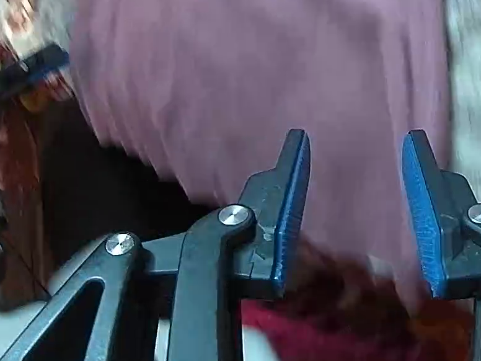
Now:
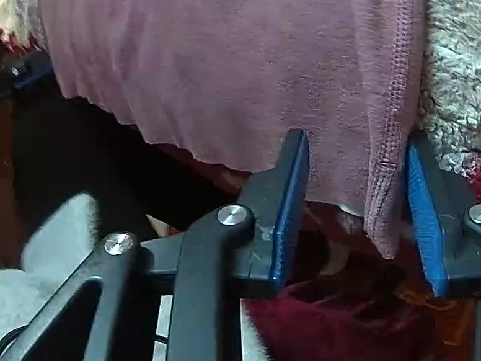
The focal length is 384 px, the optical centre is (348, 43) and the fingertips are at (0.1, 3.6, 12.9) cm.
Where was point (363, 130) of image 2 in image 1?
[393, 205]
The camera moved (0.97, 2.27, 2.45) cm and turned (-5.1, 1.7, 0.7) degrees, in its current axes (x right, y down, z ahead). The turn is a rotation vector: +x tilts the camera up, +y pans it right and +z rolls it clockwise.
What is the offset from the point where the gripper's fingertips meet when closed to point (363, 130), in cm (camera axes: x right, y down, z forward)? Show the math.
Match in image 1: (393, 205)
Lens distortion: too large to triangulate
Estimated depth ≈ 12.1 cm
Right of the camera = (x - centre x) × depth / focal length = (363 - 348) × 12.1 / 384 = 0.5 cm
Down from the camera = (y - centre y) × depth / focal length = (130 - 43) × 12.1 / 384 = 2.7 cm
Offset = (right, down, depth) - fingertips = (0.5, 2.7, 12.1) - (0.1, 3.6, 12.9) = (0.4, -0.9, -0.8) cm
If I closed now, would that point be between the fingertips? maybe
